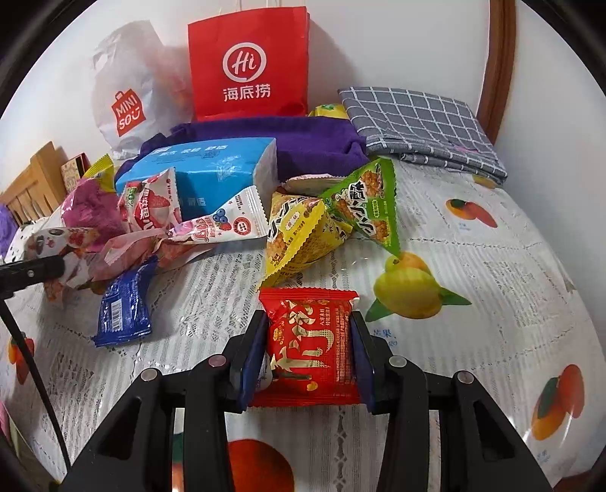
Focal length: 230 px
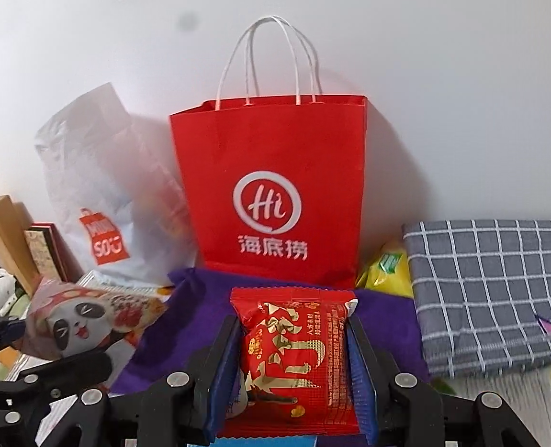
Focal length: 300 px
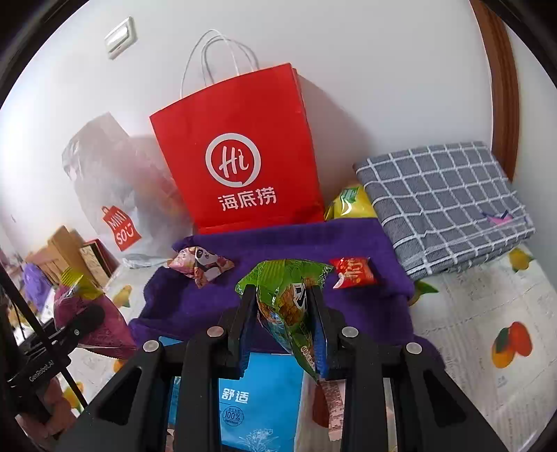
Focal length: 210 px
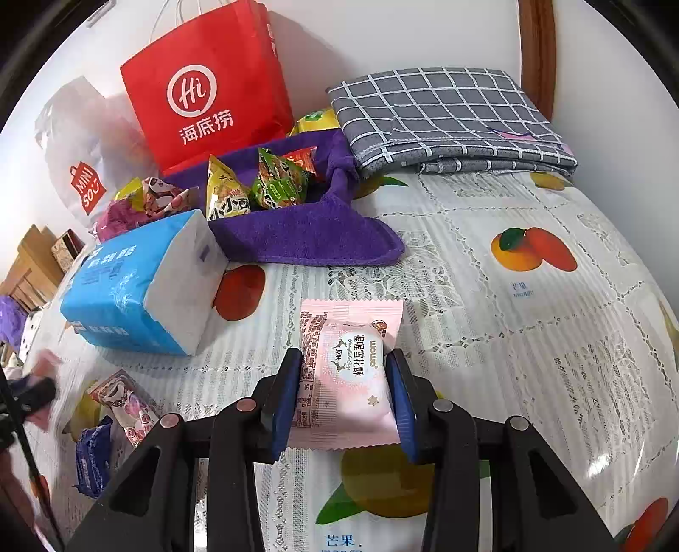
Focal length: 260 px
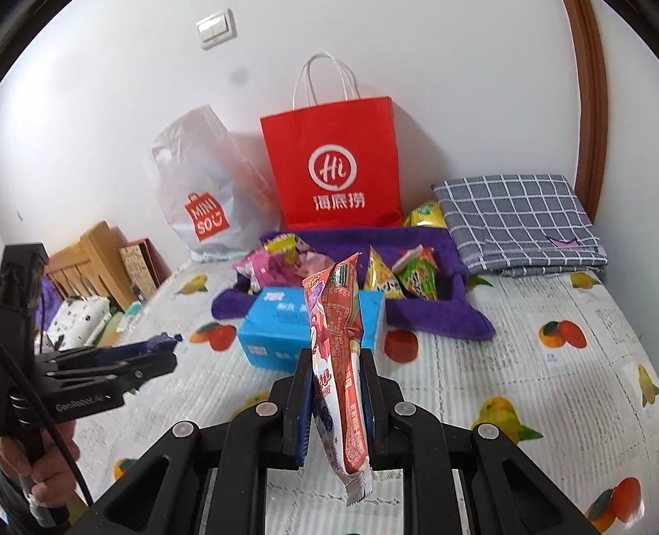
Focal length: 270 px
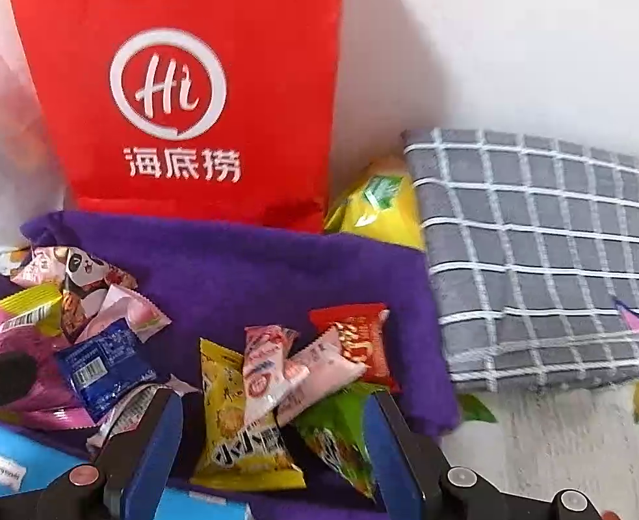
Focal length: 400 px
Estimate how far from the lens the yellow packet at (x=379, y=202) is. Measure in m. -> In this image, the depth of the yellow packet at (x=379, y=202) is roughly 0.333 metres.
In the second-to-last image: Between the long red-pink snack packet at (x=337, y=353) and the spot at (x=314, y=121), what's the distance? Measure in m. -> distance from the long red-pink snack packet at (x=337, y=353) to the spot at (x=314, y=121) is roughly 0.422 metres
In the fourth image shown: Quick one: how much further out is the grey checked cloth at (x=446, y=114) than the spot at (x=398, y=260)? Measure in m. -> How much farther the grey checked cloth at (x=446, y=114) is than the spot at (x=398, y=260) from the camera: 0.109 metres.
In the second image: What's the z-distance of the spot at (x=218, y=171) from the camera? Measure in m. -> From where the picture was taken, the spot at (x=218, y=171) is about 0.347 metres away.
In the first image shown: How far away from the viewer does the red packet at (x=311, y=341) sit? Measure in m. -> Along the camera's viewing axis, the red packet at (x=311, y=341) is 0.097 metres out.
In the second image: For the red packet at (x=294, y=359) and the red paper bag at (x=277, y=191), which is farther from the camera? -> Of the two, the red packet at (x=294, y=359) and the red paper bag at (x=277, y=191), the farther is the red paper bag.
